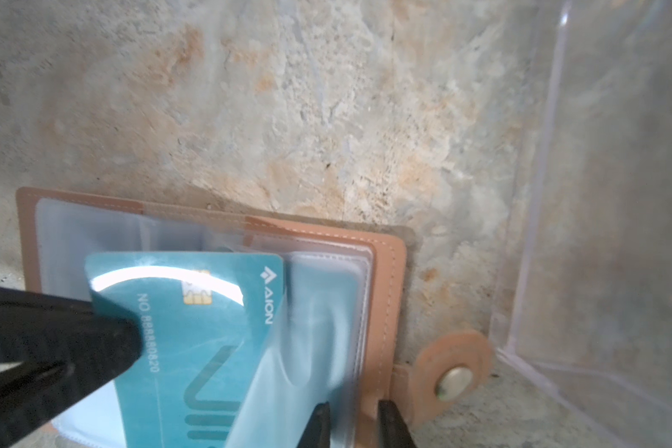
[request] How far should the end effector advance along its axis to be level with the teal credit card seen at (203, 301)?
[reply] 1.4 cm
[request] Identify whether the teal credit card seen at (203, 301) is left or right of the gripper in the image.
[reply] left
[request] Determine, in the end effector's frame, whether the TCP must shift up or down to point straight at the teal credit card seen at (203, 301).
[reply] up
